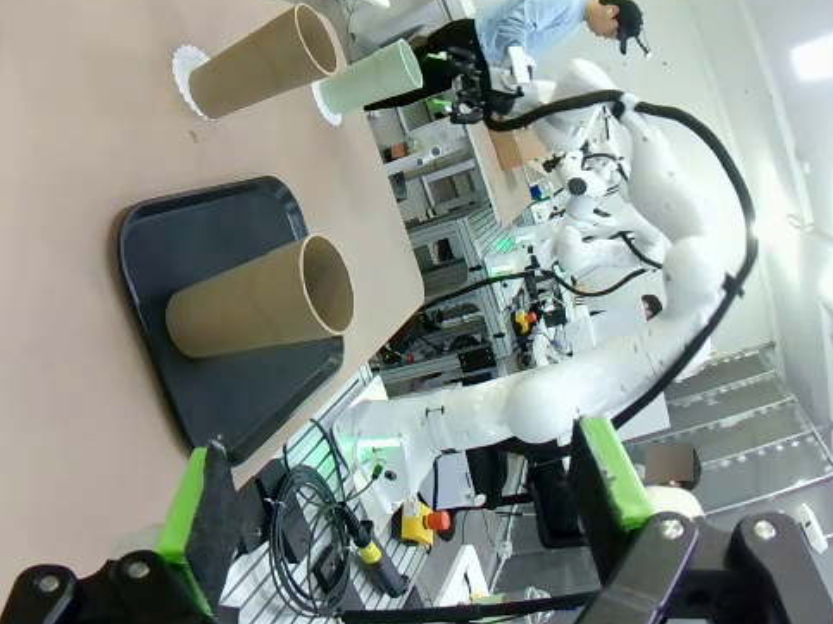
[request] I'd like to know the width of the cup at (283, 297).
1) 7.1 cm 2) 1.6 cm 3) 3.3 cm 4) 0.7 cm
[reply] 1)
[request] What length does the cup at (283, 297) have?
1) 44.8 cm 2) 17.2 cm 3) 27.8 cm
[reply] 2)
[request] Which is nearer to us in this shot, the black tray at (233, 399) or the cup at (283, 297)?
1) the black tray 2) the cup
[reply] 2)
